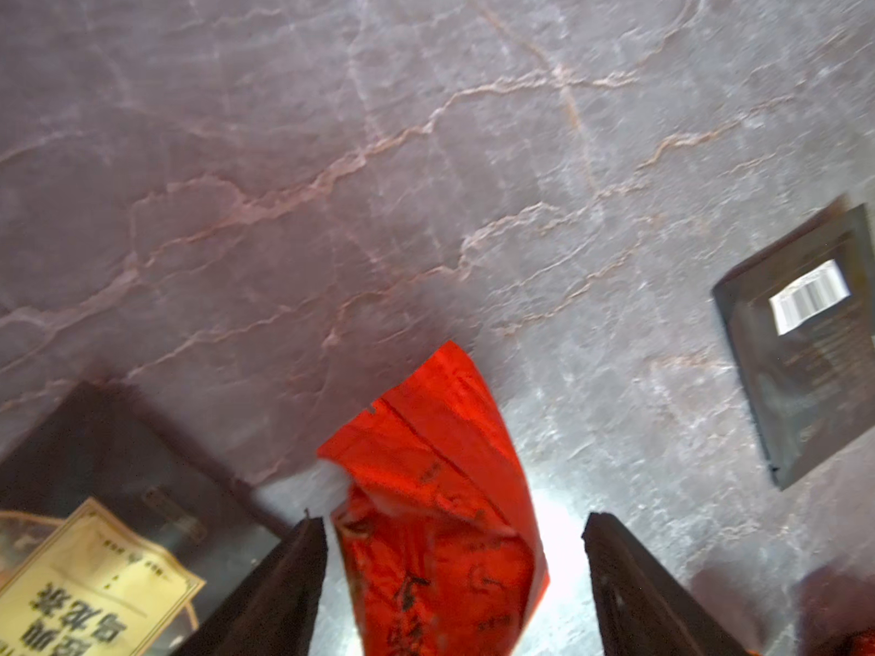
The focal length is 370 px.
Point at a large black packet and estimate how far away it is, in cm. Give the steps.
Pixel: (816, 338)
Opposite edges: (784, 237), (850, 441)
Size in the image = √((850 - 784)² + (441 - 237)²) = 214 px
True size ≈ 9.1 cm
Distance = focal length × true size / size in the image = 370 × 9.1 / 214 = 15.7 cm
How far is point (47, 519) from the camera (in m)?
0.097
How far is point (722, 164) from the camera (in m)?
0.144
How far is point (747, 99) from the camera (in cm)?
14.5
